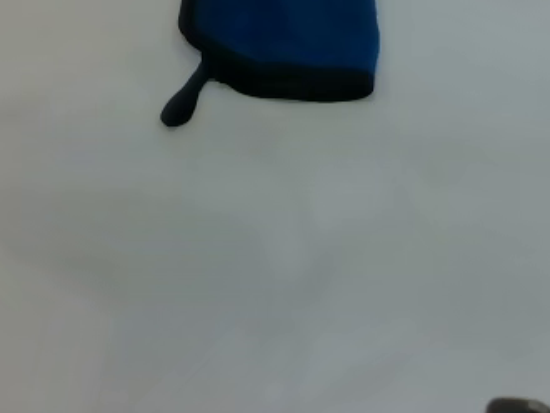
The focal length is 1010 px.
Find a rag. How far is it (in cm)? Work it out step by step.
Location: (290, 7)
Edge pixels: (178, 22), (378, 27)
Size in the image = sqrt((378 - 178)^2 + (27 - 22)^2) = 200 px
Real size ≈ 11.4 cm
Distance from the camera = focal length * real size / size in the image = 1010 * 11.4 / 200 = 57.6 cm
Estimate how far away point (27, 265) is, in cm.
51.1
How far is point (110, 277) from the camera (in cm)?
50.8
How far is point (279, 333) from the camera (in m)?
0.49
